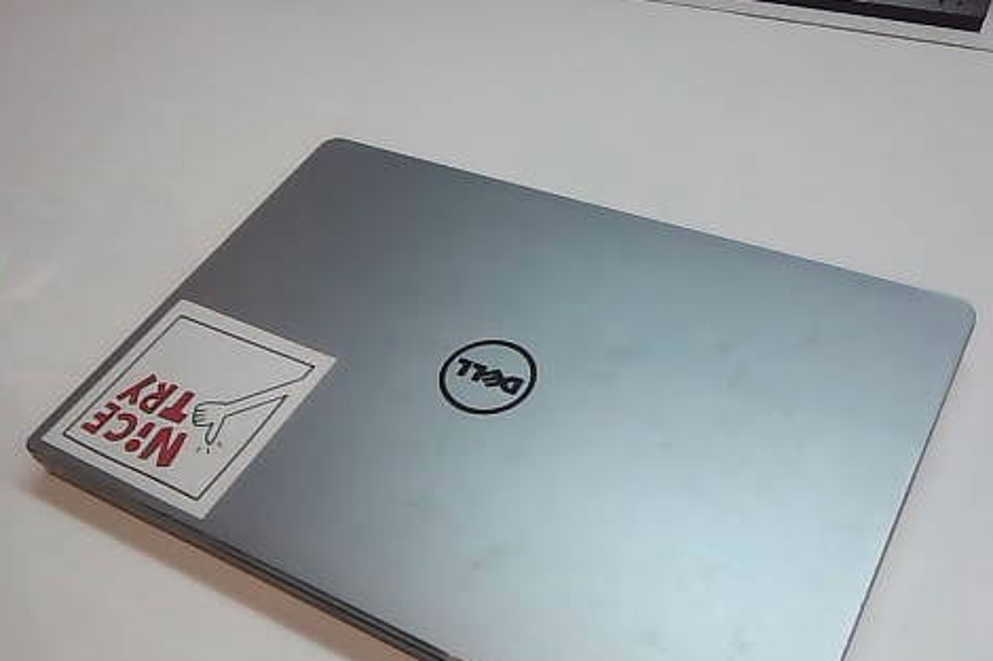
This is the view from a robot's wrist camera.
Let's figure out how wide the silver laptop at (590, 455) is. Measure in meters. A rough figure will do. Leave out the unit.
0.32

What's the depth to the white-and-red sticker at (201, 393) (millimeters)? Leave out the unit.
409

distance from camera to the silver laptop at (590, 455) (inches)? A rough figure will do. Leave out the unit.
14

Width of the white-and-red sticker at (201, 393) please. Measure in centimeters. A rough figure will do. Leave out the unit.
9

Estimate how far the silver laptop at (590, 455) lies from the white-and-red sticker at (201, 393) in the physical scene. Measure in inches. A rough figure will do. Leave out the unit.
7

